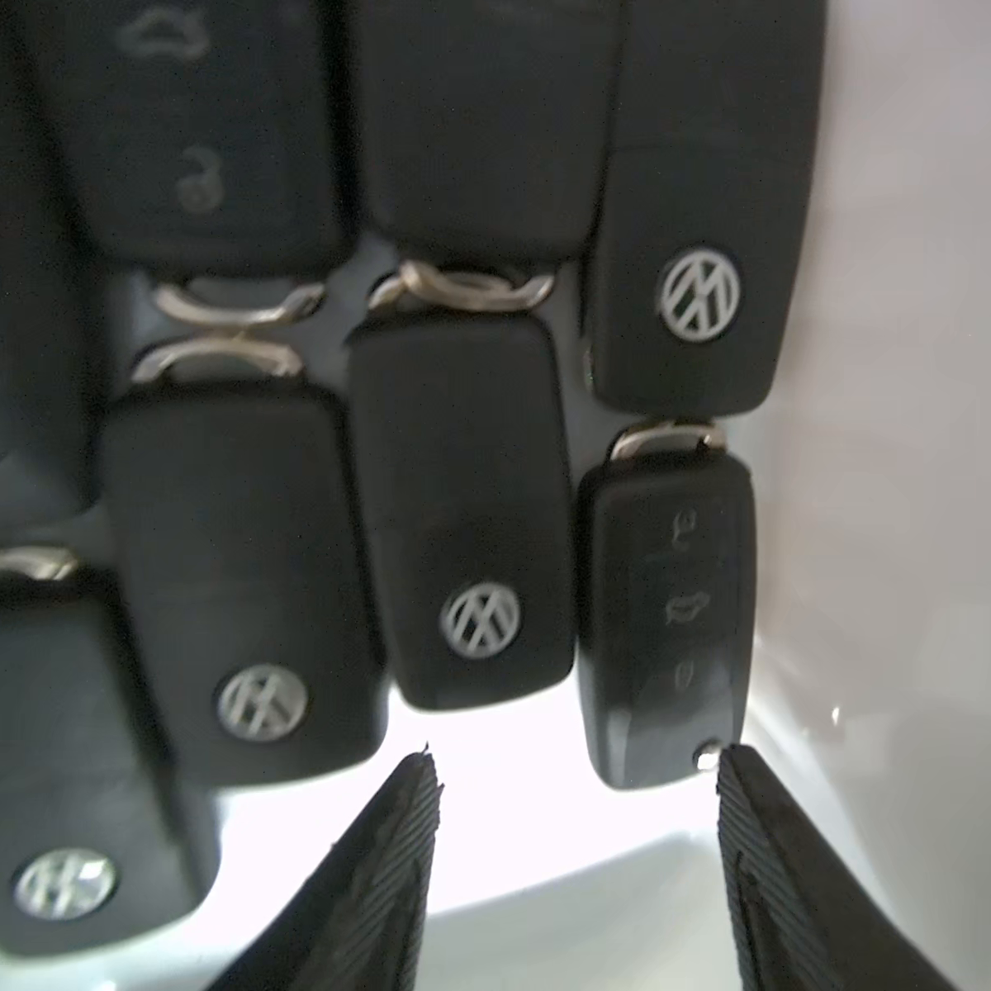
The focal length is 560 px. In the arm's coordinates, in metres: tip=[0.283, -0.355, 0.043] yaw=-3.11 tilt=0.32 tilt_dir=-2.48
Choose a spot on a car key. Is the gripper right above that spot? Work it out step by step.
Car key: pixel (665, 504)
Spot straight below the gripper: (552, 704)
Gap right in the picture ≈ 0.016 m
Gap up in the picture ≈ 0.046 m
Picture right, in the arm's axes = (cos(yaw), sin(yaw)) = (cos(-3.11), sin(-3.11)) = (-1.000, -0.032)
Picture up, in the arm's axes = (-sin(yaw), cos(yaw)) = (0.032, -1.000)
Move = gap right × picture right + gap up × picture up = 0.016 × (-1.000, -0.032) + 0.046 × (0.032, -1.000) = (-0.015, -0.047) m
Goal = tip + move = (0.283, -0.355) + (-0.015, -0.047) = (0.268, -0.402) m
Length of the move = √((-0.015)² + (-0.047)²) = 0.049 m
Lined up (within 0.02 m)? 0.049 ≥ 0.02, so no
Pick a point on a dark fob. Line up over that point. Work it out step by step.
Dark fob: pixel (456, 414)
Spot straight below the gripper: (552, 704)
Gap right in the picture ≈ -0.016 m
Gap up in the picture ≈ 0.061 m
Picture right, in the arm's axes = (cos(yaw), sin(yaw)) = (cos(-3.11), sin(-3.11)) = (-1.000, -0.032)
Picture up, in the arm's axes = (-sin(yaw), cos(yaw)) = (0.032, -1.000)
Move = gap right × picture right + gap up × picture up = -0.016 × (-1.000, -0.032) + 0.061 × (0.032, -1.000) = (0.018, -0.060) m
Goal = tip + move = (0.283, -0.355) + (0.018, -0.060) = (0.301, -0.415) m
Length of the move = √(0.018² + (-0.060)²) = 0.063 m
Lined up already (within 0.02 m)? 0.063 ≥ 0.02, so no
